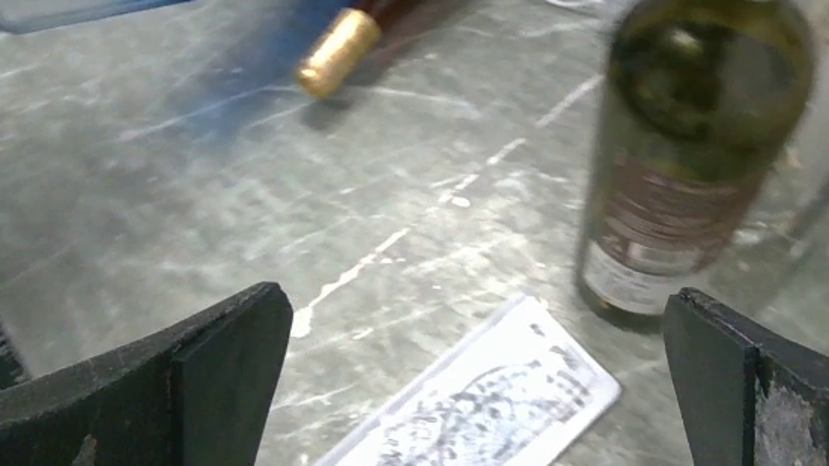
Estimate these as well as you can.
* **distance from fingertips to the bottle at (707, 78):** 114 mm
